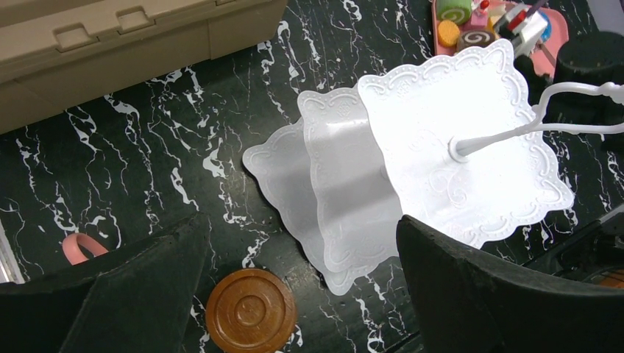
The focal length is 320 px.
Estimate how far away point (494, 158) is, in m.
0.250
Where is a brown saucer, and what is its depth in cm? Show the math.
Location: (250, 308)
Edges: (206, 310), (296, 310)
Size in the image = 296 - 206 = 90 px
Actual size ≈ 11.6 cm
Distance = focal length · actual size / size in the image = 320 · 11.6 / 90 = 41.2 cm
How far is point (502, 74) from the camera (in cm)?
25.7
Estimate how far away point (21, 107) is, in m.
0.341
